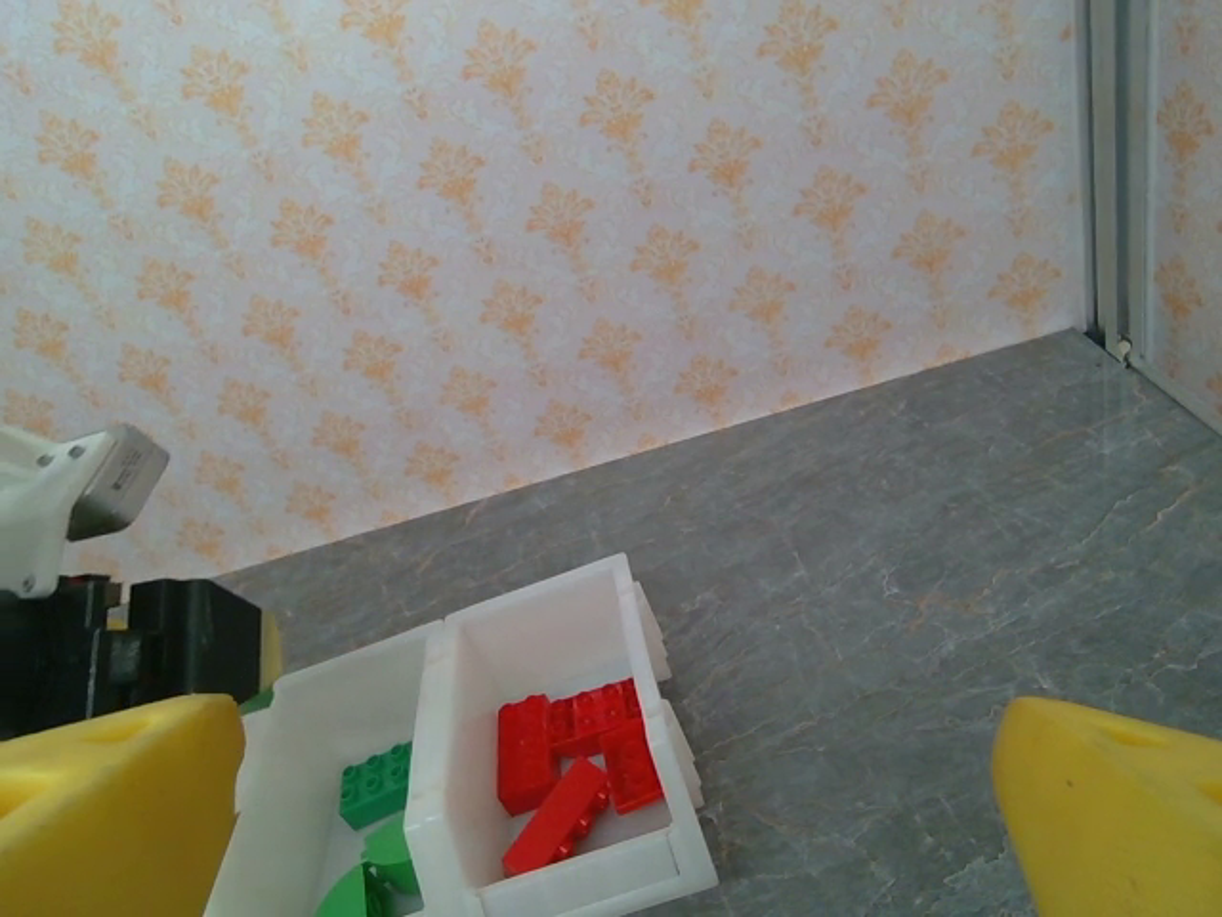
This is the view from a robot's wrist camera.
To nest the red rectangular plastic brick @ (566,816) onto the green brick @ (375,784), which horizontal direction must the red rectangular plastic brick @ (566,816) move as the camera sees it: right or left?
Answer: left
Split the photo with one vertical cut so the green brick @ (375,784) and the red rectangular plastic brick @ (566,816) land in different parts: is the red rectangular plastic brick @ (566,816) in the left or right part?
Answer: right
